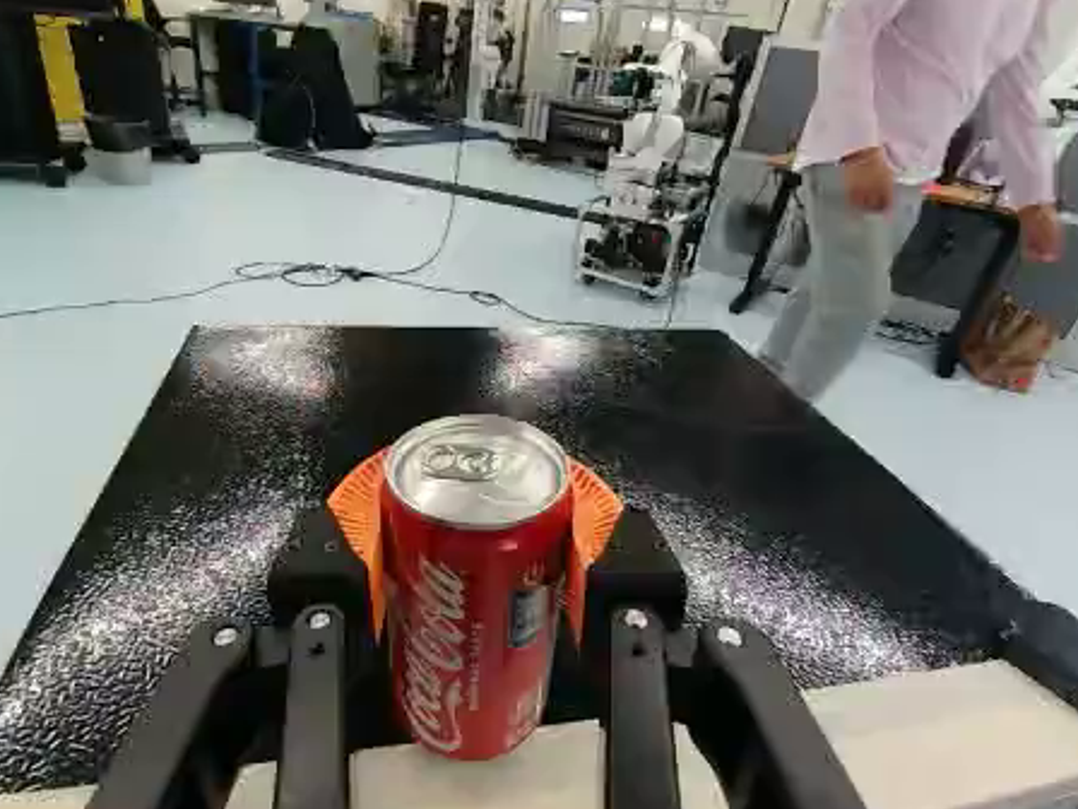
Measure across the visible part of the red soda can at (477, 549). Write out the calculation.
Real span ≈ 11.3 cm
Opposite edges: (477, 417), (477, 759)
Span in the image = 759 - 417 = 342 px
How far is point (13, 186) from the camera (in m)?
3.317
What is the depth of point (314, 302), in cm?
238.6
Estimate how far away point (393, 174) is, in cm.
462.2
